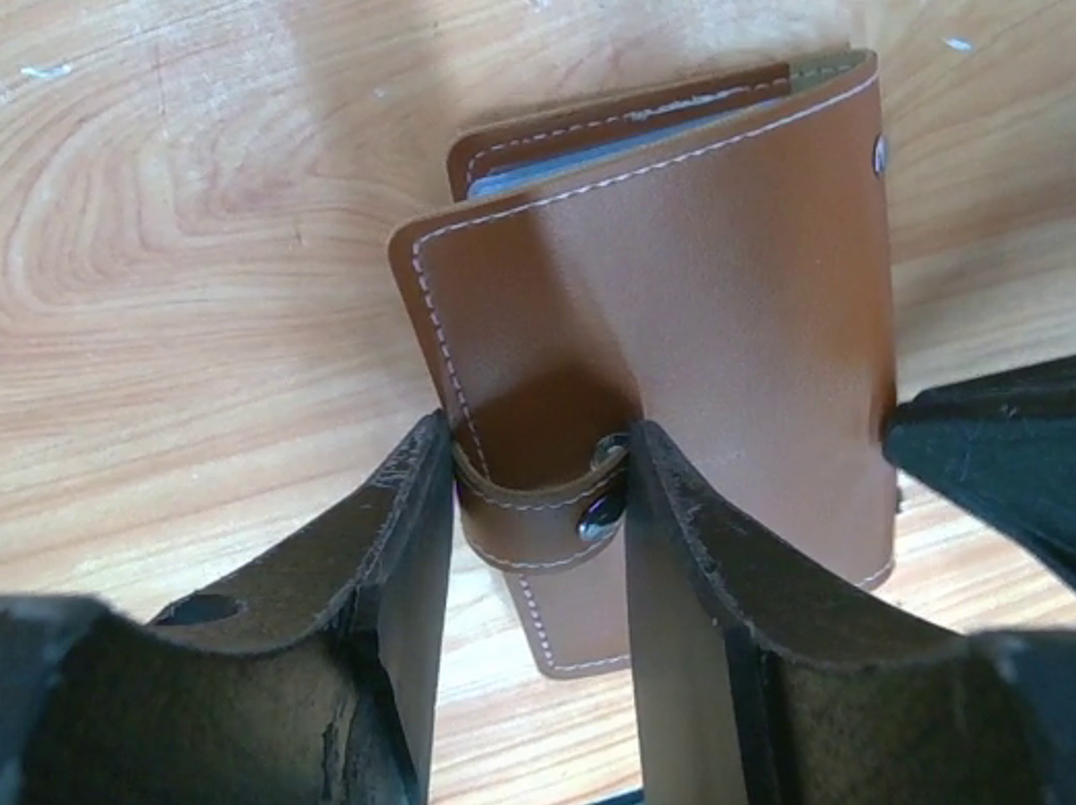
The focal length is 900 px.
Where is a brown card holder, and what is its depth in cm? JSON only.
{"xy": [657, 285], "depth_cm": 13.9}
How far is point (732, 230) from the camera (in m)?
0.137
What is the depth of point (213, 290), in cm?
14.9
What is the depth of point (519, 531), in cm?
14.5
